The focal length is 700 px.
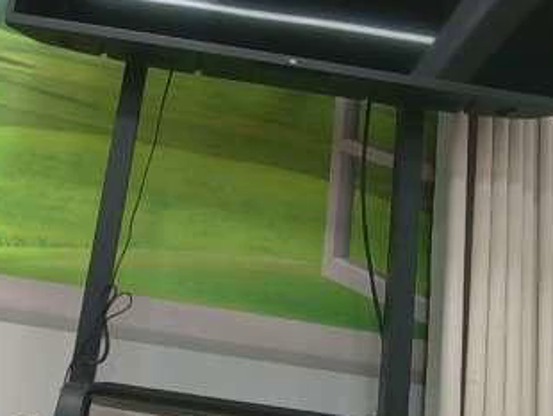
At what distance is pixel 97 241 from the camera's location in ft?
3.700

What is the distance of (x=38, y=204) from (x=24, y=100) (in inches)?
8.27

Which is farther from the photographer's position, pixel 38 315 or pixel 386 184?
pixel 386 184

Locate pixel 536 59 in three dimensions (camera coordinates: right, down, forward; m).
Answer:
(0.422, -0.241, 1.252)

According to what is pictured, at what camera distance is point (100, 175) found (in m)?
1.283

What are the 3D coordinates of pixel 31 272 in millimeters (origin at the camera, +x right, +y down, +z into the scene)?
(-440, 114, 1198)

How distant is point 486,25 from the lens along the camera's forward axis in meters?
1.254

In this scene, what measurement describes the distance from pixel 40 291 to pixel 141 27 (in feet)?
1.596

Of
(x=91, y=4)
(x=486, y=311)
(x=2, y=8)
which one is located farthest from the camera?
(x=2, y=8)

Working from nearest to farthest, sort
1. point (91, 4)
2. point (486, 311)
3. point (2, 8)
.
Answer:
point (91, 4), point (486, 311), point (2, 8)

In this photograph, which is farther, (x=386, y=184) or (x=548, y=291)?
(x=386, y=184)

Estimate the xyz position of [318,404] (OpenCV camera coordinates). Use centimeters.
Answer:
(7.3, 35.3, 124.5)

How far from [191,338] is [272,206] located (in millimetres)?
297

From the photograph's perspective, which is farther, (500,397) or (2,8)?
(2,8)

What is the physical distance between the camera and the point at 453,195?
51.31 inches

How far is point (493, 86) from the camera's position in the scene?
122.2 centimetres

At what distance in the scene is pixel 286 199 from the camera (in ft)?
4.445

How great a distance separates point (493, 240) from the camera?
1.270 m

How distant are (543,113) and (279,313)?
55.6 centimetres

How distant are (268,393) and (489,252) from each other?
45.3cm

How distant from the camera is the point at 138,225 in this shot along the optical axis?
1.268 m

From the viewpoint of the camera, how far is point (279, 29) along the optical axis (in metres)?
1.178

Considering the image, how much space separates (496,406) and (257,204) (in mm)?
541
